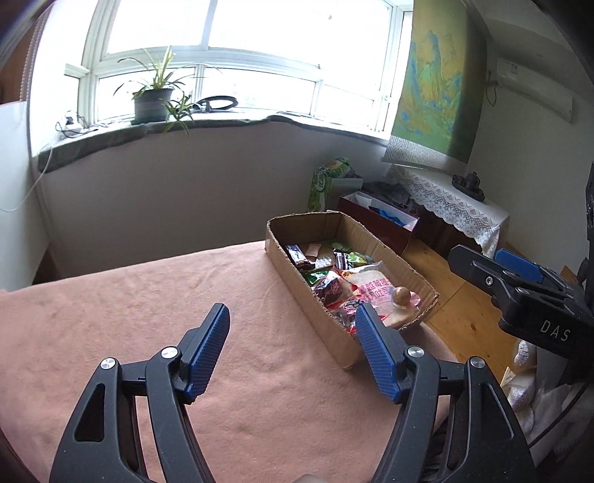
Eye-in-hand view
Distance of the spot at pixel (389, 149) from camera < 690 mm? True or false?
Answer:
False.
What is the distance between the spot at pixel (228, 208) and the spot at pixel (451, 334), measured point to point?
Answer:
Approximately 922 mm.
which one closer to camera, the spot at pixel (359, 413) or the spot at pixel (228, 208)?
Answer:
The spot at pixel (359, 413).
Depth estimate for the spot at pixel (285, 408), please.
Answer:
Approximately 194 mm.
